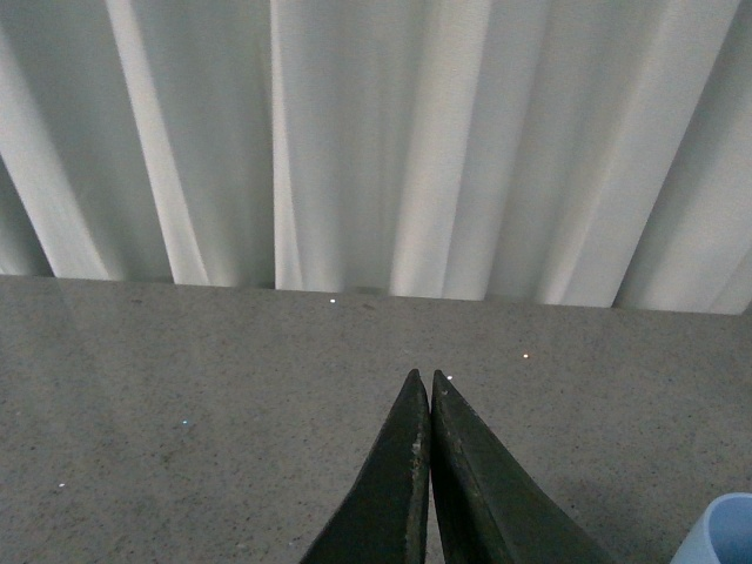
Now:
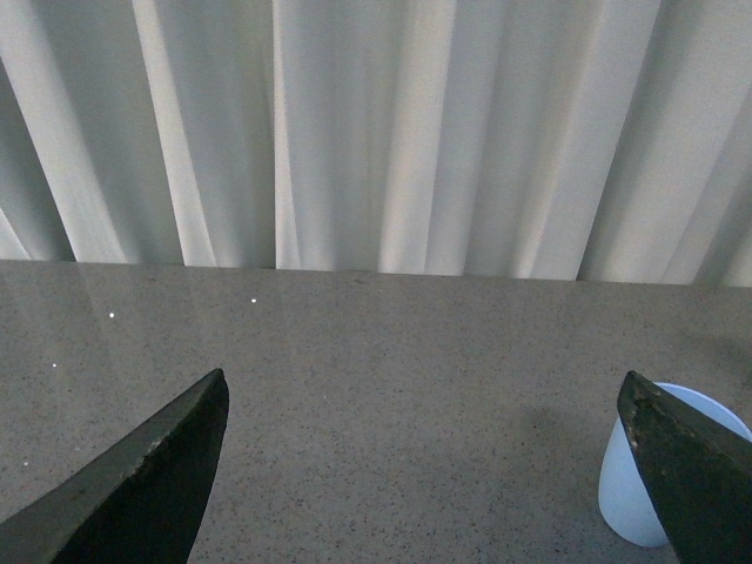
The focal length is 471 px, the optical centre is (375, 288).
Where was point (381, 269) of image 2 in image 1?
[393, 292]
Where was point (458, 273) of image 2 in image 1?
[480, 297]
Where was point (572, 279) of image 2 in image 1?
[608, 306]
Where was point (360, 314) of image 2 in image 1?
[368, 349]
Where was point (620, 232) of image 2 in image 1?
[667, 256]
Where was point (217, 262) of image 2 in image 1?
[211, 281]
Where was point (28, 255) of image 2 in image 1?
[2, 269]
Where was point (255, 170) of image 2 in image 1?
[252, 180]
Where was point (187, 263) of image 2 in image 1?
[177, 281]
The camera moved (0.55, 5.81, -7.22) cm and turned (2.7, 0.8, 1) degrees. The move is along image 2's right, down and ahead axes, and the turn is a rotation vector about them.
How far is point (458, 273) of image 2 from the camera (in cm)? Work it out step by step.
Same point in image 1: (480, 297)
Lens distortion: small
With the camera's turn undone = (480, 297) rotated by (-2.7, -0.8, -1) degrees = (474, 317)
Shift in y = 317 - 273 = 44 px
Pixels from centre = 317 - 288 = 29 px
Depth = (focal length · move down - pixels from centre · move ahead) / shift = (471 · 5.81 - 29 · (-7.22)) / 44 = (2736.51 - (-209.38)) / 44 = 2945.89 / 44 = 67.0 cm
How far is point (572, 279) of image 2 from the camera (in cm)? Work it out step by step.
Same point in image 1: (608, 306)
Lens distortion: small
With the camera's turn undone = (608, 306) rotated by (-2.7, -0.8, -1) degrees = (601, 324)
Shift in y = 324 - 279 = 45 px
Pixels from centre = 324 - 288 = 36 px
Depth = (focal length · move down - pixels from centre · move ahead) / shift = (471 · 5.81 - 36 · (-7.22)) / 45 = (2736.51 - (-259.92)) / 45 = 2996.43 / 45 = 66.6 cm
